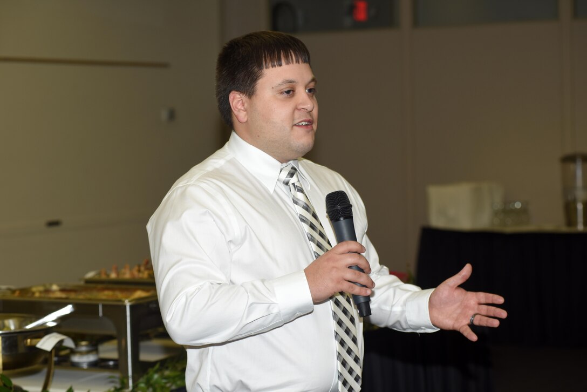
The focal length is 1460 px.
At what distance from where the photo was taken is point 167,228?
3041 millimetres

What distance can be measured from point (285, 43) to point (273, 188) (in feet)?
1.16

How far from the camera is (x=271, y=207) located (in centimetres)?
336

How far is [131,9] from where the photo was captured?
13359mm

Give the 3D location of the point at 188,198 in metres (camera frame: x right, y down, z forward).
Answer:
(-0.23, 0.01, 3.14)

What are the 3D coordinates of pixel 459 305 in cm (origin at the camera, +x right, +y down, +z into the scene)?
(38, 25, 338)

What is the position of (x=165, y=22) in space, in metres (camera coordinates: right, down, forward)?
(-1.23, -1.68, 14.10)

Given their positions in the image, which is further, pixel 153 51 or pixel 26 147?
pixel 153 51

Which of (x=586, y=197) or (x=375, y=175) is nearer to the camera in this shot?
(x=586, y=197)

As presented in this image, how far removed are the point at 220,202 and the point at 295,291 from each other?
1.25 ft

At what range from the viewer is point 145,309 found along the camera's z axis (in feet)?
16.2

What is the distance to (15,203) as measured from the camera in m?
11.0

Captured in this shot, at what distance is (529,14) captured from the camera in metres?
14.3

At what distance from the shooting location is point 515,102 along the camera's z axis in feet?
47.1

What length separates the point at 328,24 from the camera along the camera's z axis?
1540cm

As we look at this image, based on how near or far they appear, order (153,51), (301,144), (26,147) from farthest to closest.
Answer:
1. (153,51)
2. (26,147)
3. (301,144)

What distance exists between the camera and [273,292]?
9.47 ft

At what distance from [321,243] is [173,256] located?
0.52 meters

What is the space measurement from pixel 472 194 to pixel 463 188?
87mm

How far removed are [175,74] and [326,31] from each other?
1.91 m

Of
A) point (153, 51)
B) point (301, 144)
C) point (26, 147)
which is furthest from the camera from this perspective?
point (153, 51)

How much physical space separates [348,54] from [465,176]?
1826mm
